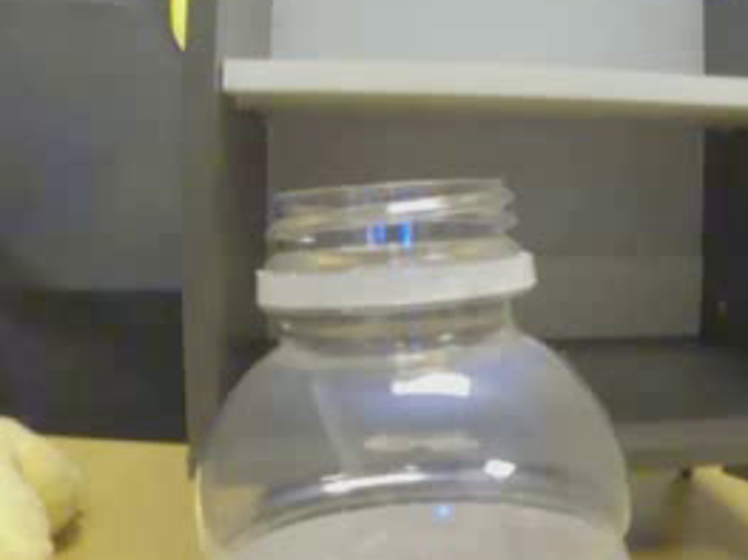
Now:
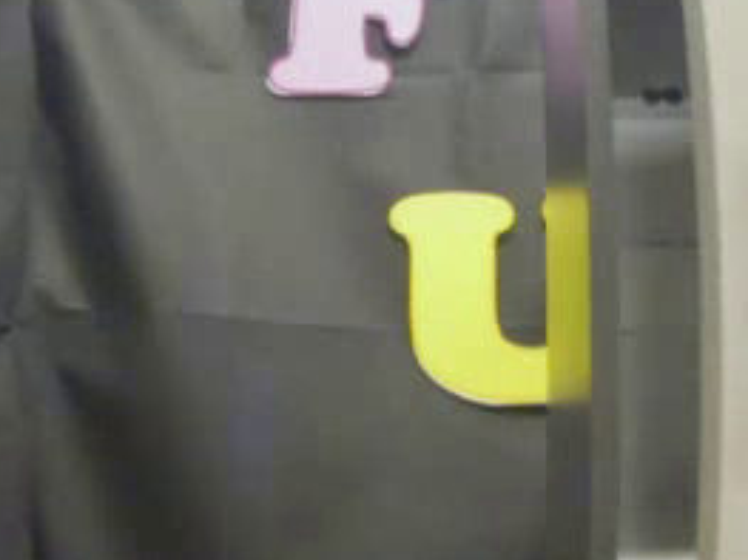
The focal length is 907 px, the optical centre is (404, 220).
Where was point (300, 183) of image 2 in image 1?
out of view
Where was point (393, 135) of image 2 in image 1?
out of view
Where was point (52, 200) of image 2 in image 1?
out of view
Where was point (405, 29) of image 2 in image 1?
out of view
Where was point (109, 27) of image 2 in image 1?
out of view
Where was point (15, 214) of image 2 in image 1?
out of view
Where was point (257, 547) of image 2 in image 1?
out of view
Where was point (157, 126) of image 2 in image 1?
out of view
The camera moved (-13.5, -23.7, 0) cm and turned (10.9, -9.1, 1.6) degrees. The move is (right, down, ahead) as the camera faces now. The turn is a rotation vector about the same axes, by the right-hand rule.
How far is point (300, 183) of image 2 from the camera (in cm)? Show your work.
Match in image 1: out of view, so can't triangulate
Depth ≈ 123.8 cm
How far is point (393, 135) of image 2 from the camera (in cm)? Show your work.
Match in image 1: out of view, so can't triangulate
Depth ≈ 128.2 cm
